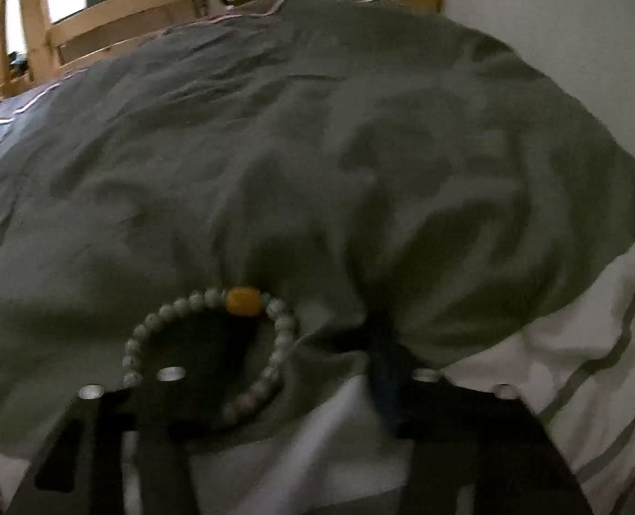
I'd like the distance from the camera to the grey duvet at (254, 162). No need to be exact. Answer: ~14 cm
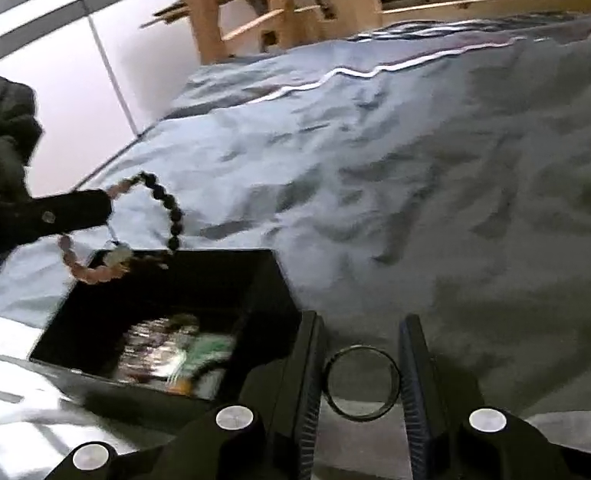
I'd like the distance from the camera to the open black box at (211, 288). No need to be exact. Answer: ~35 cm
